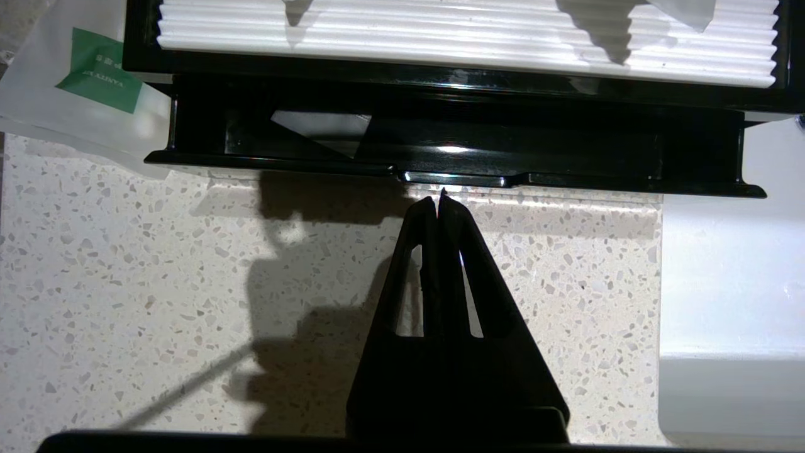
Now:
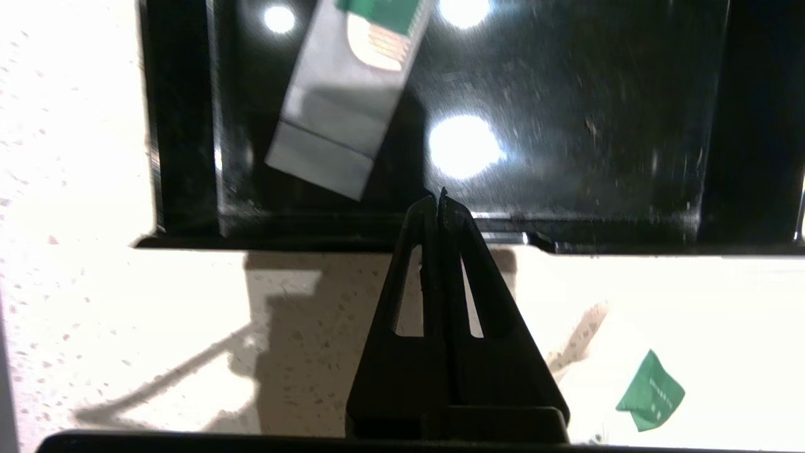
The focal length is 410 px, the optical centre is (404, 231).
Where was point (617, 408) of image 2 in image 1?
out of view
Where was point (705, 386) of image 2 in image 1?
out of view
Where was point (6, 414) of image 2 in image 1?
out of view
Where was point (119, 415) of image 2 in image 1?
out of view
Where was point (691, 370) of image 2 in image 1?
out of view
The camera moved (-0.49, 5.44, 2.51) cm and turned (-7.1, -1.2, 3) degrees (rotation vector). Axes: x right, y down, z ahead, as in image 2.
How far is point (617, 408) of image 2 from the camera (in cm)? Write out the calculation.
Same point in image 1: out of view, so can't triangulate
Depth ≈ 15.4 cm
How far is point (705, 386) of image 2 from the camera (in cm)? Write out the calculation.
Same point in image 1: out of view, so can't triangulate
Depth ≈ 18.3 cm
